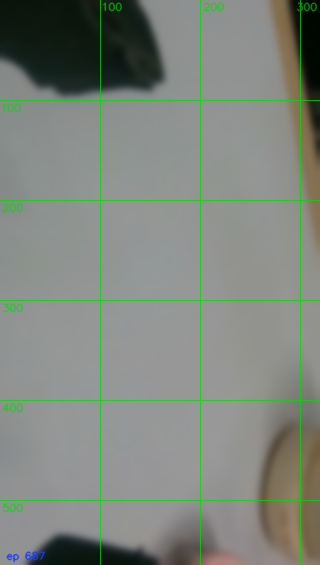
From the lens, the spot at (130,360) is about 24.0 centimeters away.
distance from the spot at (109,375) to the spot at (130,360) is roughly 1.6 centimeters
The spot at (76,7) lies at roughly 6.2 centimeters from the camera.
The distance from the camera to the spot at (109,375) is 22.8 centimeters.
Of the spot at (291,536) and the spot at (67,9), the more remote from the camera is the spot at (291,536).
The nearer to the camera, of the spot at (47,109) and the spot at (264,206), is the spot at (47,109).
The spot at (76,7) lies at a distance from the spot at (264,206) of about 31.1 centimeters.
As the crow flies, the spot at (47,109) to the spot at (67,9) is 14.7 centimeters.
